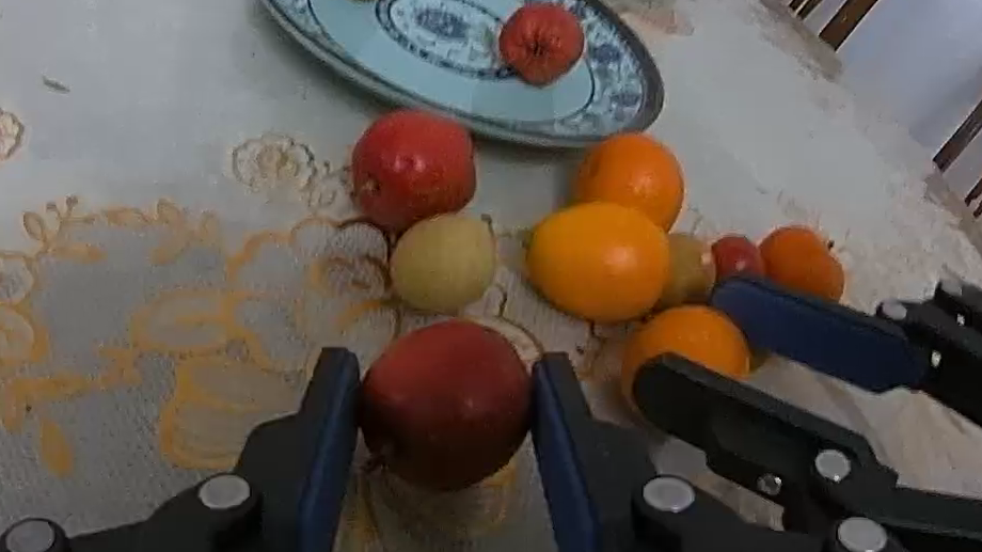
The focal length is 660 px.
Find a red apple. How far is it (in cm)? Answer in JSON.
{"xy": [445, 398], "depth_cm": 10.5}
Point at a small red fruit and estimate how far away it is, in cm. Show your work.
Position in the image: (540, 42)
Edges: (515, 11), (567, 69)
Apparent size = sqrt((567 - 515)^2 + (69 - 11)^2) = 78 px
Physical size ≈ 2.9 cm
Distance = focal length * physical size / apparent size = 660 * 2.9 / 78 = 24.5 cm
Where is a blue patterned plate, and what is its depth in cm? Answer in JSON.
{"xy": [422, 47], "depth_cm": 24.3}
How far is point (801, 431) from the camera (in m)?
0.10
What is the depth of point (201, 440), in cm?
11.7
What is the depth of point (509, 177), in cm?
21.1
